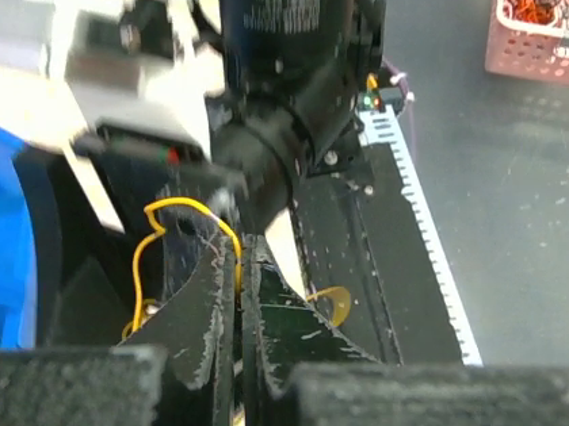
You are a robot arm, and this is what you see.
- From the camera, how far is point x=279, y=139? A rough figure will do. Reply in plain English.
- The camera is 237mm from point x=279, y=139.
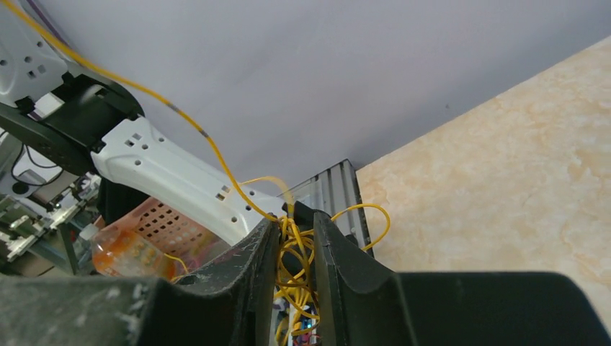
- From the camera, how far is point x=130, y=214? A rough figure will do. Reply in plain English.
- The camera is 661mm from point x=130, y=214.
